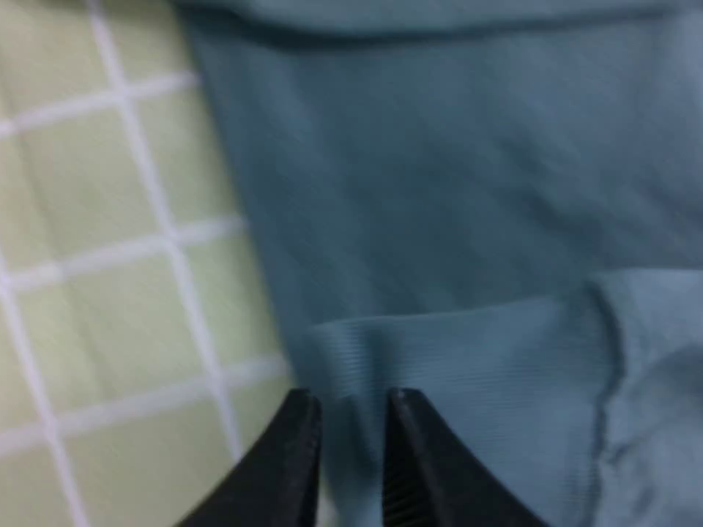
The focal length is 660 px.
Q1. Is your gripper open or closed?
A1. Slightly open

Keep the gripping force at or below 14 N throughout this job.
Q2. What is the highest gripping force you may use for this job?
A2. You may use a gripping force of up to 14 N.

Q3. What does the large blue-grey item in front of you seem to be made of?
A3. It seems to be made of soft fabric.

Q4. Depth of the spot seen at 451,352 from the viewer? A rough figure will do. Tell me briefly.
A4. Looks like 16cm.

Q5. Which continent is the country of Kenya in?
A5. Kenya is in Africa.

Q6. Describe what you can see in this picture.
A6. A folded blue-grey cloth item lies on a pale yellow-green surface with a grid of white lines, and the dark tips of a gripper show at the bottom edge.

